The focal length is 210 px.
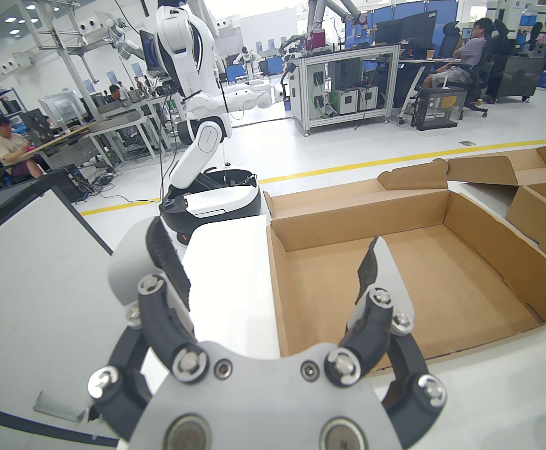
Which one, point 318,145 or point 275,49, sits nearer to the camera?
point 318,145

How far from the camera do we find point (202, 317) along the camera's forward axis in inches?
12.15

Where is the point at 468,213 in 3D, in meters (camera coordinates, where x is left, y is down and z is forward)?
(-0.318, -0.022, 0.302)

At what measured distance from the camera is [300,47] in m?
2.858

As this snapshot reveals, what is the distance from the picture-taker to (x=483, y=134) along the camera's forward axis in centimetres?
211.1

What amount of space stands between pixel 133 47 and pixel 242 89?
252.0 cm

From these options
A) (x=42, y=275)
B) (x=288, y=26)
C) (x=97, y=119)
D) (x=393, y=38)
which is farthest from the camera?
(x=288, y=26)

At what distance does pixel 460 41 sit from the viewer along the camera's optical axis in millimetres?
2229

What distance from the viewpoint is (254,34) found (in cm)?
399.7

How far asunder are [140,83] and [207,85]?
386.9 centimetres

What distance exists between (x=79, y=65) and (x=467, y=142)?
5.935 m

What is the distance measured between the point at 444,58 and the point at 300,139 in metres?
1.945

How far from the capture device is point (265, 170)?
2.283m

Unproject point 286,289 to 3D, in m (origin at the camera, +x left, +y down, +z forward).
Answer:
(-0.027, 0.081, 0.267)

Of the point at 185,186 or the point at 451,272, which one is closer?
the point at 451,272

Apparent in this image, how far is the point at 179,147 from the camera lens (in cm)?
343.9

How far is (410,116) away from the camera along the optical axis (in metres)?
2.740

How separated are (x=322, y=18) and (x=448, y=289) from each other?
3564 millimetres

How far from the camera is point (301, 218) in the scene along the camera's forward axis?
34.9 centimetres

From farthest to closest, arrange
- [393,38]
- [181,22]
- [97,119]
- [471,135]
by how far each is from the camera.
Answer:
[97,119]
[393,38]
[471,135]
[181,22]

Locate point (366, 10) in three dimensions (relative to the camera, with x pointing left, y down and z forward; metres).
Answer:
(-1.437, -3.103, 2.643)

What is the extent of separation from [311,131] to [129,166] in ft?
9.673

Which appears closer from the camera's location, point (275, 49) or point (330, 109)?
point (330, 109)
